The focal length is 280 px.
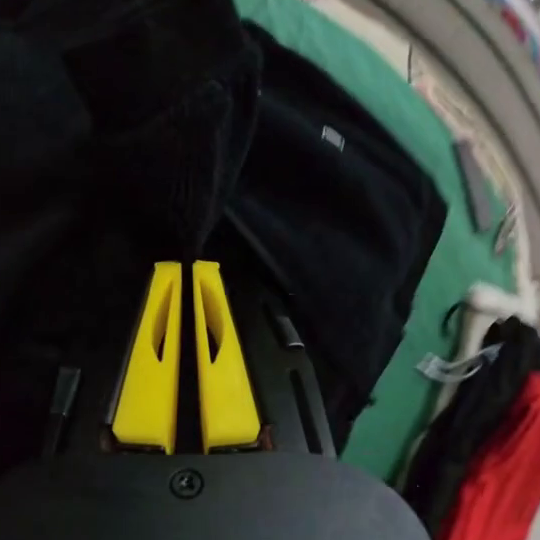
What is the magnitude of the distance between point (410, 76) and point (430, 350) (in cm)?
54.4

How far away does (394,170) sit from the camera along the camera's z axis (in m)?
0.328

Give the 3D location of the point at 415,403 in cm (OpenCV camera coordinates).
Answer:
(22.3, 18.9, 36.9)

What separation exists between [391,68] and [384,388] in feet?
1.817

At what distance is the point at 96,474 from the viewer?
0.126 ft

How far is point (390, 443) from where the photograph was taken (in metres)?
0.344

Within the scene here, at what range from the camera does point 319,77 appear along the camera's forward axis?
300mm

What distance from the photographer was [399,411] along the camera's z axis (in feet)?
1.156

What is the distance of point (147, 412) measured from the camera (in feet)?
0.192

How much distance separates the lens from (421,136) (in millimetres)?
443

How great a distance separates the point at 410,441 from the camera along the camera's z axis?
1.192 ft

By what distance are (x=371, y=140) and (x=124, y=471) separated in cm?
37.4

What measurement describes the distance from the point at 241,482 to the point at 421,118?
0.603 meters

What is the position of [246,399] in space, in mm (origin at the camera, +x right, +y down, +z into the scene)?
(-5, 33, 68)

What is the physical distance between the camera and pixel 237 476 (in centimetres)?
4.6

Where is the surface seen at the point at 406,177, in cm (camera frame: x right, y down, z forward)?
(18.0, -11.4, 33.8)
